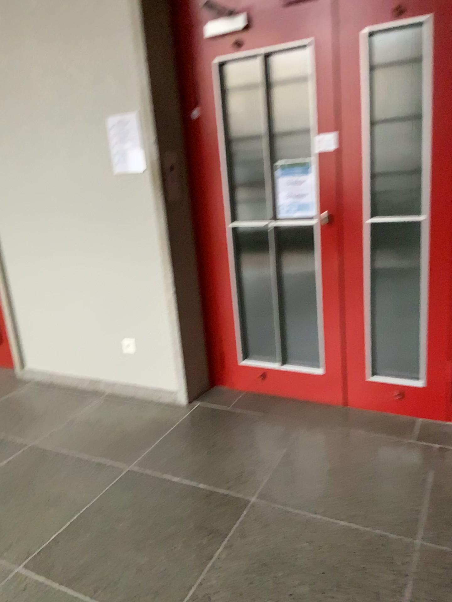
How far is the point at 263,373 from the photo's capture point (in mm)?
3068

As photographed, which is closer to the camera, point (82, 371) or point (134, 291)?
point (134, 291)

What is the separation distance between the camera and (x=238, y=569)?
71.3 inches

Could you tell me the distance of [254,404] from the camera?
9.93 feet

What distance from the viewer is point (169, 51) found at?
273cm

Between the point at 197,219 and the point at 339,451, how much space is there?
59.8 inches

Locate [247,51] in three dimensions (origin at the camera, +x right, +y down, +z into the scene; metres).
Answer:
(0.12, -1.26, 2.60)

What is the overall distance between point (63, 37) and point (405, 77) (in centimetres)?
311

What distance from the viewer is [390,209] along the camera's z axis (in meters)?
4.69

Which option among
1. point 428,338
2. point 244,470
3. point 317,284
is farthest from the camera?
point 317,284

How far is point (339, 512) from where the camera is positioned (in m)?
2.04

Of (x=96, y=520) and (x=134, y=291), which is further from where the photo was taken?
(x=134, y=291)

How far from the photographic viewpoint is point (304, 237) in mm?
2721

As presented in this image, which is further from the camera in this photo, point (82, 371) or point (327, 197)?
point (82, 371)

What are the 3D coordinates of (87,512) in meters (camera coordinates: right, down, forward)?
(-0.60, 0.95, 2.17)

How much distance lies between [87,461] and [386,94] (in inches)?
159

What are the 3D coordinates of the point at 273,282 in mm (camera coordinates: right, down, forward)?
(279, -71, 2891)

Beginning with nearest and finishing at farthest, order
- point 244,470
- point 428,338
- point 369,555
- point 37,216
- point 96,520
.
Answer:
1. point 369,555
2. point 96,520
3. point 244,470
4. point 428,338
5. point 37,216

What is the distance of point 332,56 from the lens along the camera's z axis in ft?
7.89

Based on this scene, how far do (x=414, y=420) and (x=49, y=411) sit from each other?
2.17 meters

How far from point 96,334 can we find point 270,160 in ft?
5.21

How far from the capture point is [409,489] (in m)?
2.13

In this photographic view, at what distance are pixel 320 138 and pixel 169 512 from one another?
75.1 inches
